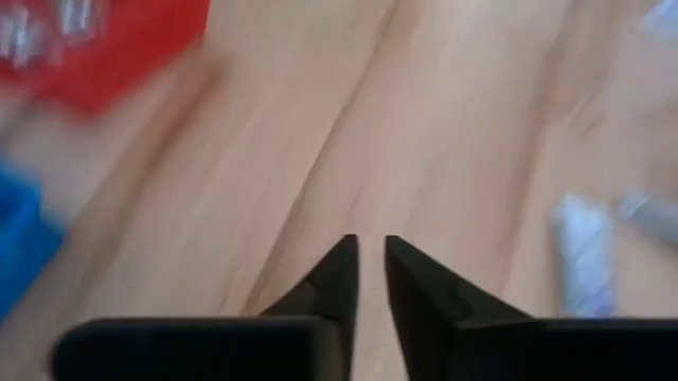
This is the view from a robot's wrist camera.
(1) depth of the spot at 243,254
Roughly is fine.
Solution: approx. 18 cm
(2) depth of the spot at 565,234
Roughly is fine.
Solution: approx. 23 cm
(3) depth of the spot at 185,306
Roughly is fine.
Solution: approx. 17 cm
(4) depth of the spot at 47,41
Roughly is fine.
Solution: approx. 18 cm
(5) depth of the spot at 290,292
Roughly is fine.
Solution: approx. 7 cm
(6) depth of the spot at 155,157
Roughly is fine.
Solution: approx. 19 cm
